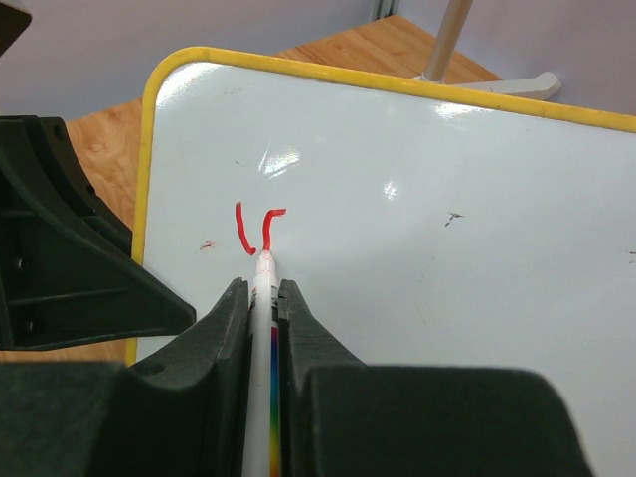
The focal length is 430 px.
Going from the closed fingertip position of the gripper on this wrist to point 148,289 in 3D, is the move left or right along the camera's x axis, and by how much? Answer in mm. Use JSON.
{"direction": "left", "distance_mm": 60}

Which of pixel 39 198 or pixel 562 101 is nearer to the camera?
pixel 39 198

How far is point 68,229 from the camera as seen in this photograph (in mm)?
171

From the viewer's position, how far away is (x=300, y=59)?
0.632m

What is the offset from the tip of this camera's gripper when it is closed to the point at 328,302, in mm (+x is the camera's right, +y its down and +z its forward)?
(22, 10, 47)

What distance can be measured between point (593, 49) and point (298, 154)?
547 millimetres

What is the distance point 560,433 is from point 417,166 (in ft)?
0.499

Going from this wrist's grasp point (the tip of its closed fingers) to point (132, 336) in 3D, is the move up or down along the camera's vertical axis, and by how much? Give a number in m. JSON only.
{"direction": "down", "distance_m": 0.028}

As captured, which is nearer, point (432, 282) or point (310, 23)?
point (432, 282)

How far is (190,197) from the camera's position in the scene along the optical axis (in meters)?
0.185

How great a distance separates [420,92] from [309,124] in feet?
0.148

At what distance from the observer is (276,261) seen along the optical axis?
0.191 meters

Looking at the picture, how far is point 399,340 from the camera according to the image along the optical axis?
0.197m

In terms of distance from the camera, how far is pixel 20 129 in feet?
0.551

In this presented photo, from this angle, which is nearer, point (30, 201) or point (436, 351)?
point (30, 201)

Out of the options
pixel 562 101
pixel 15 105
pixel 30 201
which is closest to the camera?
pixel 30 201

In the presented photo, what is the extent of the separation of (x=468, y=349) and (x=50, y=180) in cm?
20.6

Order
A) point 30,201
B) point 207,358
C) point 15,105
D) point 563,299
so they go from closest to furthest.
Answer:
point 207,358 → point 30,201 → point 563,299 → point 15,105

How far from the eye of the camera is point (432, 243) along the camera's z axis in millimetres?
185

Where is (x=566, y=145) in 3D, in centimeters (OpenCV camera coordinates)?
(9.6, -3.6, 17.2)

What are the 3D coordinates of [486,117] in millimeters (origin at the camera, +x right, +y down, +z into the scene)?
(65, -47, 171)

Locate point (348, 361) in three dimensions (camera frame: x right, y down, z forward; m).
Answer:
(0.006, 0.023, 0.081)

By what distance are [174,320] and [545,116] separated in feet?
0.585

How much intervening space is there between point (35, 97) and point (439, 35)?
497 mm

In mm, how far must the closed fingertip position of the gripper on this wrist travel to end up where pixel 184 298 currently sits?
69

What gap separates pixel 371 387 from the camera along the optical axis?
34 millimetres

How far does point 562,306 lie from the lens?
188mm
